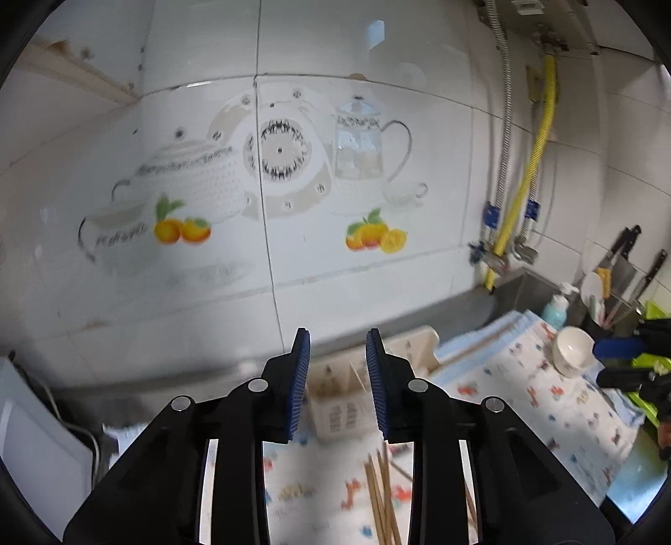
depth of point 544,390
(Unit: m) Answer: 0.357 metres.
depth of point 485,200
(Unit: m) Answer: 0.413 metres.
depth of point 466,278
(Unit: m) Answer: 0.485 metres.
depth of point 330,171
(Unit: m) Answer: 0.281 metres.
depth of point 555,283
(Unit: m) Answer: 0.500 metres.
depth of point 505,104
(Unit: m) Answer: 0.281 metres.
